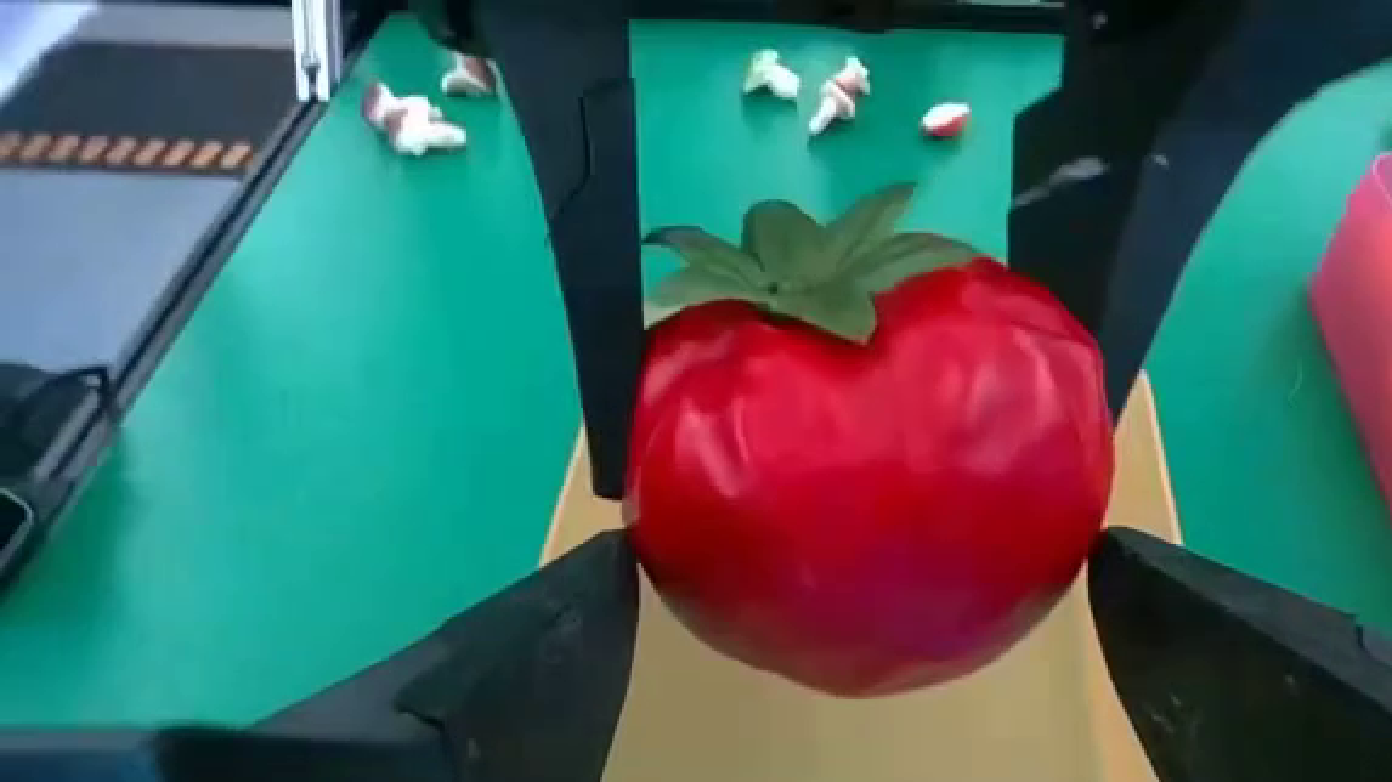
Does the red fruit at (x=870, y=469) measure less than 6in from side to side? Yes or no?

yes

